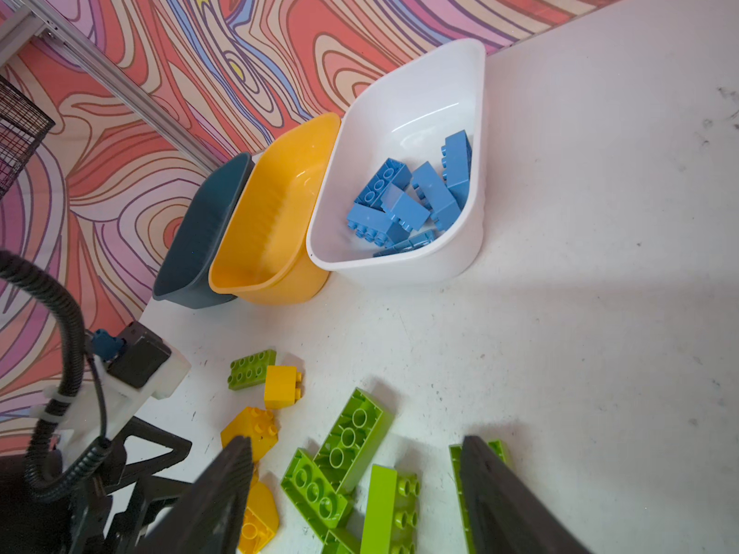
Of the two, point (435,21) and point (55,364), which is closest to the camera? point (435,21)
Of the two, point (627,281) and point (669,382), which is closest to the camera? point (669,382)
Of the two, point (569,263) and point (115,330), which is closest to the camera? point (569,263)
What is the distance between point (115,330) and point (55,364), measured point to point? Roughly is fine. approximately 0.10 m
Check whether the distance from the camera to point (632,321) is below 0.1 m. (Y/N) N
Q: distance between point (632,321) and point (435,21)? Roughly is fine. approximately 0.40 m
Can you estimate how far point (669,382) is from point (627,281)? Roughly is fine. approximately 0.06 m
